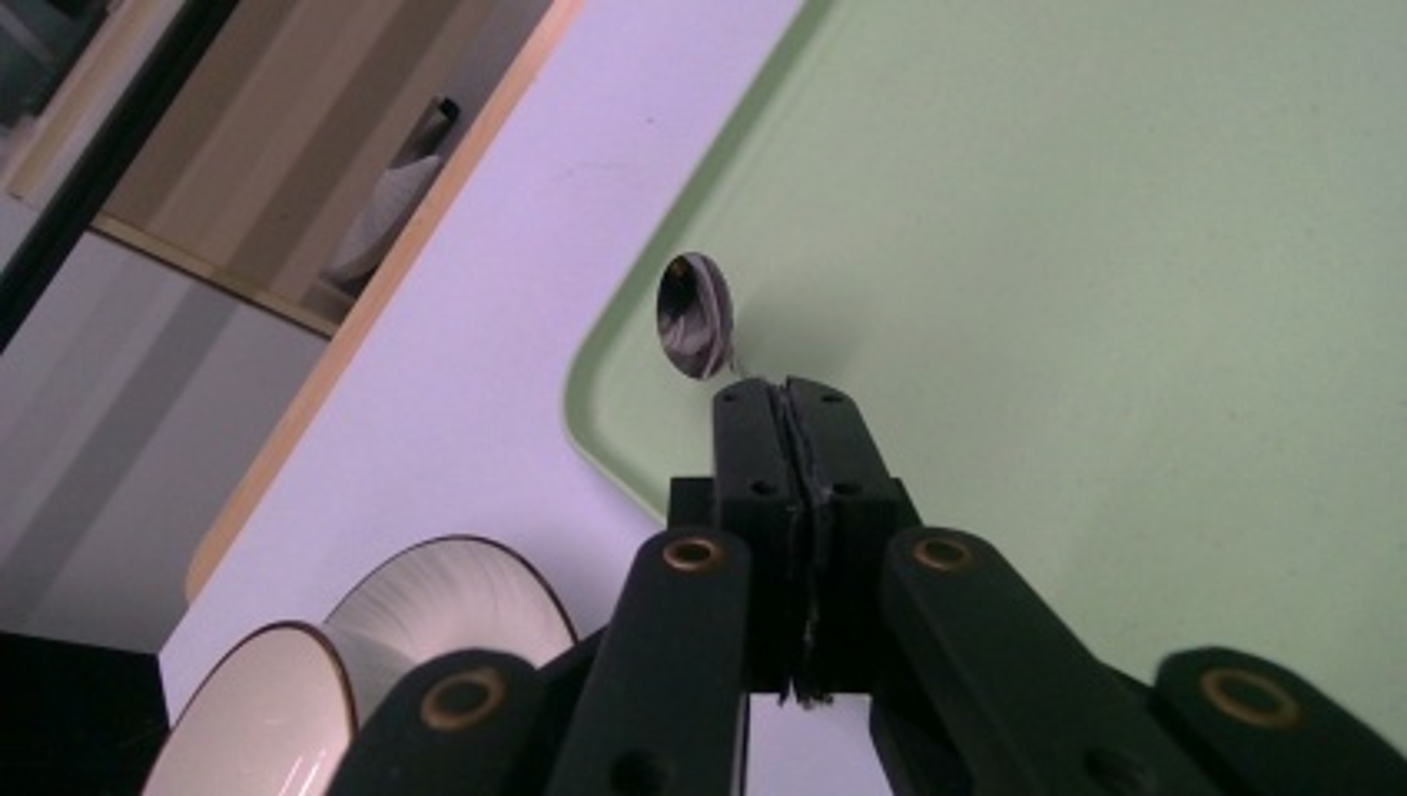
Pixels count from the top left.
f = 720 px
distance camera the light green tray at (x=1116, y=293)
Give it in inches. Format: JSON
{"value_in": 6.9}
